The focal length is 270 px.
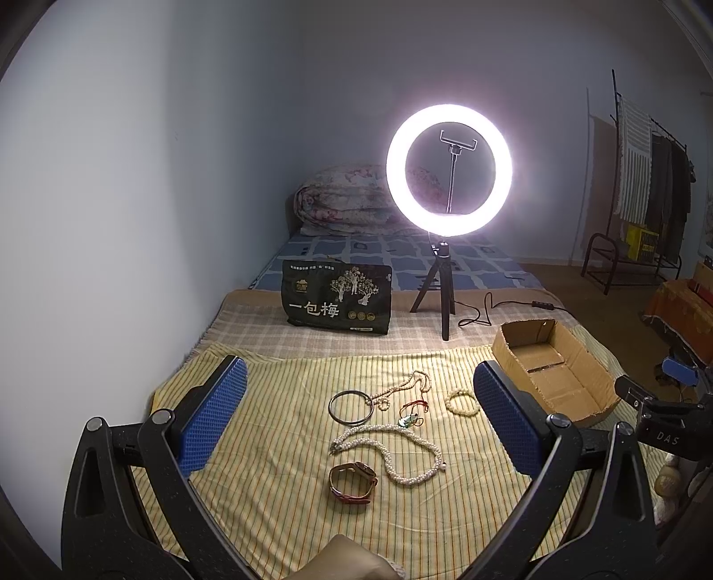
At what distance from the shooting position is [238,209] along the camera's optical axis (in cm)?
73.7

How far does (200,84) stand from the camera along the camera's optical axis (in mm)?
430

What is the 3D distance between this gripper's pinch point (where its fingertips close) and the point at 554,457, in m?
0.100

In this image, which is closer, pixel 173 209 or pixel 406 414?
pixel 406 414

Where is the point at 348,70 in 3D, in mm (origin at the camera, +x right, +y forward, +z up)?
(-50, 1342, 1307)

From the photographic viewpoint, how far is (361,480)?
284 mm

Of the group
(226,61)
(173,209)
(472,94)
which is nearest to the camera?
(173,209)

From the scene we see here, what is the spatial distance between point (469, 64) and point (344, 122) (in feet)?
3.133

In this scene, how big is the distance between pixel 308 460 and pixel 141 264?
1.319 ft

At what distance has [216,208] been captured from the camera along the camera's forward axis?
61.3 centimetres

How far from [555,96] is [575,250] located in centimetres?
127.9

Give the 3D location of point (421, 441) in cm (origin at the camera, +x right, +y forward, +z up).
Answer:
(9.1, 33.2, -22.4)

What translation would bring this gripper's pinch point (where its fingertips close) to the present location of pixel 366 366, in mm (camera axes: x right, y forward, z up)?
(18, 353, -120)

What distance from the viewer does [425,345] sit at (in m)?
0.536

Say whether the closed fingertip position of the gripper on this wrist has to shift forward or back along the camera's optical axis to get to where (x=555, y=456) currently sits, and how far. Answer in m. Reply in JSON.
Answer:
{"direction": "back", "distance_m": 0.084}

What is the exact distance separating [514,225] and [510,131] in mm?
693

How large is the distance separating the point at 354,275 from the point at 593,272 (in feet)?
7.306

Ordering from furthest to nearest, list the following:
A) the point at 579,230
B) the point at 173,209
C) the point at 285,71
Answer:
the point at 579,230, the point at 285,71, the point at 173,209

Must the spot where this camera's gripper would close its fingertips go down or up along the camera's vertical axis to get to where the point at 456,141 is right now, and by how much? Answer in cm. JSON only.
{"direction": "up", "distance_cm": 28.8}

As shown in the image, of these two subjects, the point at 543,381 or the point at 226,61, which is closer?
the point at 543,381

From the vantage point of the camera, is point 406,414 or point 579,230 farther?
point 579,230

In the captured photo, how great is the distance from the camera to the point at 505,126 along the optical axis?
1463 mm

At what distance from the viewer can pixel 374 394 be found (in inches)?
16.72

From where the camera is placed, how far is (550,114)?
1361mm

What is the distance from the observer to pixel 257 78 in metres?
0.726

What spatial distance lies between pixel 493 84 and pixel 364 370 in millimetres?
1936

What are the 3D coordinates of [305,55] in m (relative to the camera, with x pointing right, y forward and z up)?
(-0.325, 1.271, 1.415)
